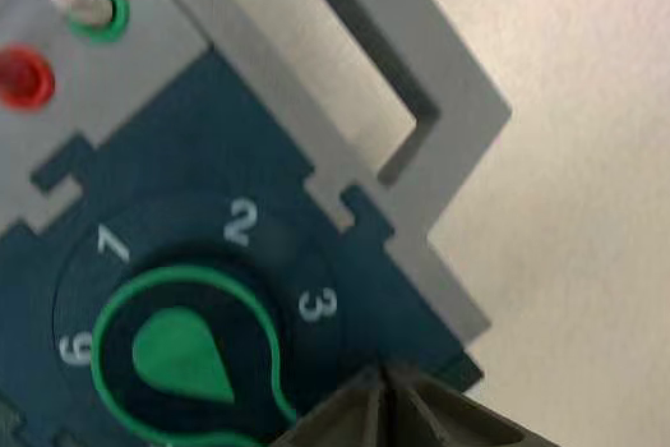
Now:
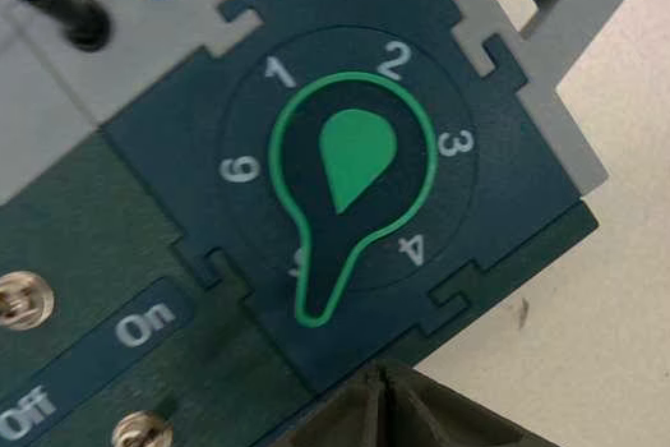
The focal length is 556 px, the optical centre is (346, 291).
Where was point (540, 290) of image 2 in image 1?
hidden
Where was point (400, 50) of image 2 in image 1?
[246, 210]
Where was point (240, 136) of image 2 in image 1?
[76, 312]
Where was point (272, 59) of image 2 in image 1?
[102, 228]
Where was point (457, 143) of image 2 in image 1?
[320, 303]
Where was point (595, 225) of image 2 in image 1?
[479, 375]
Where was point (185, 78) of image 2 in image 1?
[4, 256]
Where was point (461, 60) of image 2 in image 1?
[316, 215]
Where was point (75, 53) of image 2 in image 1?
out of view
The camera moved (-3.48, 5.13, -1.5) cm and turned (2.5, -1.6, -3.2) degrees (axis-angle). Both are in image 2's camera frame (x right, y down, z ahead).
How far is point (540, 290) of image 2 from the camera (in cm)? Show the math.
Match in image 1: hidden, so can't triangulate
Depth by eye ≈ 25.7 cm
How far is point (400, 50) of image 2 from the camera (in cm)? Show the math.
Match in image 1: (246, 210)
Lens distortion: small
With the camera's turn undone = (246, 210) rotated by (-2.5, 1.6, 3.2) degrees = (266, 230)
Shift in y = 230 - 50 = 180 px
Pixels from centre = 230 - 291 = -61 px
Depth = (focal length · move down - pixels from centre · move ahead) / shift = (556 · 5.13 - (-61) · (-1.5)) / 180 = (2852.28 - 91.5) / 180 = 2760.78 / 180 = 15.3 cm
